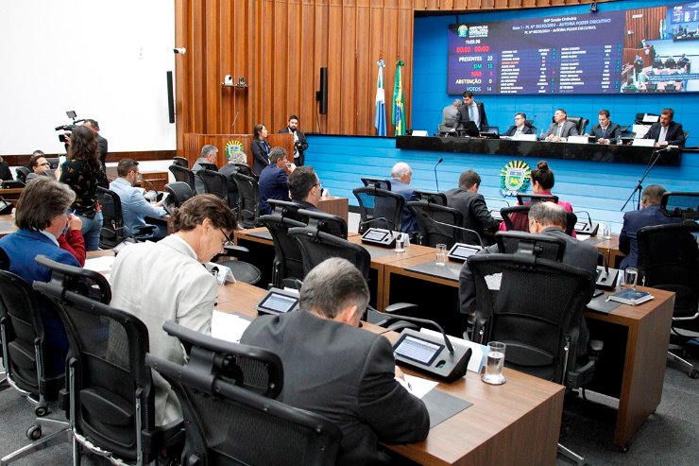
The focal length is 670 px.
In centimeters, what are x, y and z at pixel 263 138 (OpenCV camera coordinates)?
(-136, -148, 1054)

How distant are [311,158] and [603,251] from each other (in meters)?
7.06

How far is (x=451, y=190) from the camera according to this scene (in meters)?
5.59

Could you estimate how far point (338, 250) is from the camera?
136 inches

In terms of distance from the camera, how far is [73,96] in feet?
33.2

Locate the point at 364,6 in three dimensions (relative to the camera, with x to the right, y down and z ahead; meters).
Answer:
(0.26, -4.05, 12.02)

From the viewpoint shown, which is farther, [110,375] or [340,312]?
[110,375]

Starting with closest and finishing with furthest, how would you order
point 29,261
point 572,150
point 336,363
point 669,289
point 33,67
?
point 336,363 < point 29,261 < point 669,289 < point 572,150 < point 33,67

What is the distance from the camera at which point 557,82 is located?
35.3ft

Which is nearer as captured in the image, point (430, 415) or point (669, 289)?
point (430, 415)

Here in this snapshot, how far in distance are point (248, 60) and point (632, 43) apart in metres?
6.22

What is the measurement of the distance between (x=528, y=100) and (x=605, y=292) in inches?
326

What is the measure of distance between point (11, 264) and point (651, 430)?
3.28 m

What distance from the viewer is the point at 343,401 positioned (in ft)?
5.59

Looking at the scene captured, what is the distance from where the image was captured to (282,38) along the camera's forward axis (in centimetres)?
1196

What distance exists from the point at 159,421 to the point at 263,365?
0.91 m

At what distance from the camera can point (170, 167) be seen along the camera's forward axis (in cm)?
797

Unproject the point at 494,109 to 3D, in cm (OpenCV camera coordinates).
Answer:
(251, -214, 1164)

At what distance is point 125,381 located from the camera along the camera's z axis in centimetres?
225

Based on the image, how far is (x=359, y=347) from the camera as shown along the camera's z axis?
5.55ft

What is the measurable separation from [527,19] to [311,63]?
12.6ft

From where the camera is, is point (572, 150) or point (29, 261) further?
point (572, 150)

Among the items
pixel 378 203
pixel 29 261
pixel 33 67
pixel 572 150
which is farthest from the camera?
pixel 33 67
